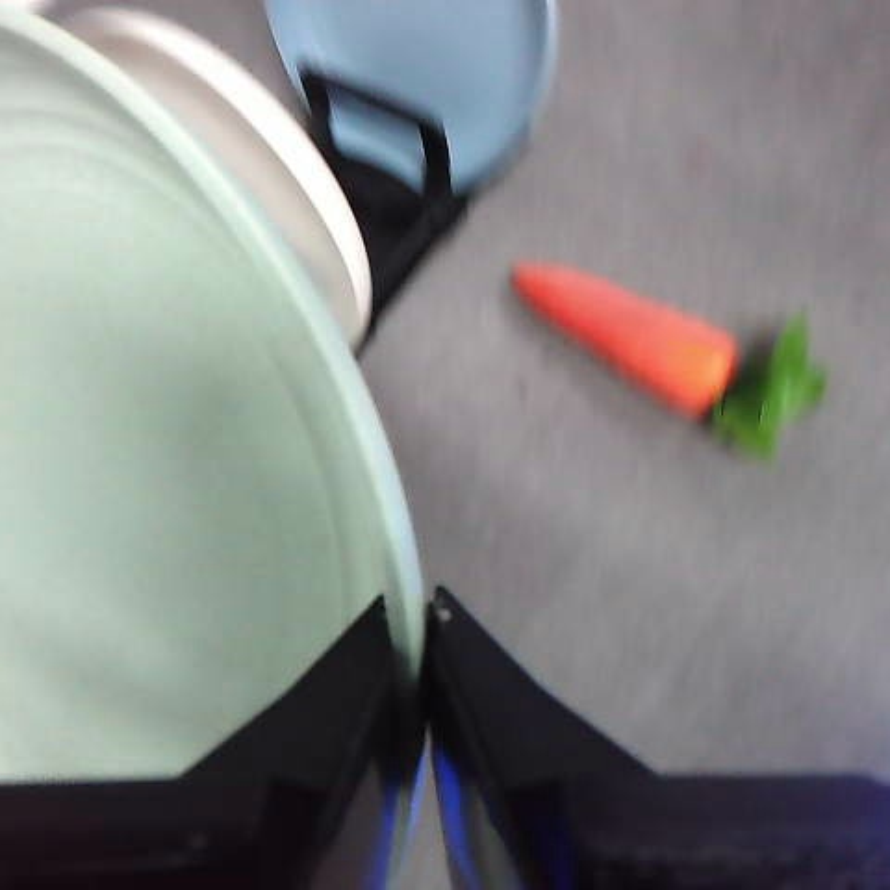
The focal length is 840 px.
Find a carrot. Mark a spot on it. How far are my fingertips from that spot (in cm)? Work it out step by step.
Where the fingertips would meet: pixel (413, 616), depth ≈ 13.3 cm
Carrot: pixel (666, 351), depth ≈ 42.8 cm
Forward = object depth − fingertip depth = 42.8 − 13.3 = 29.5 cm
Right of the fingertips ≈ 12.8 cm
Down from the fingertips ≈ -7.5 cm
Total distance = √(forward² + right² + down²) = √(29.5² + 12.8² + (-7.5)²) = 33.0 cm
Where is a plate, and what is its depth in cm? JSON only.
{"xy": [110, 499], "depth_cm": 17.8}
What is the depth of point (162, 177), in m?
0.138
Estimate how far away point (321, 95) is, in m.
0.521
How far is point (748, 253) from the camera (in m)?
0.476
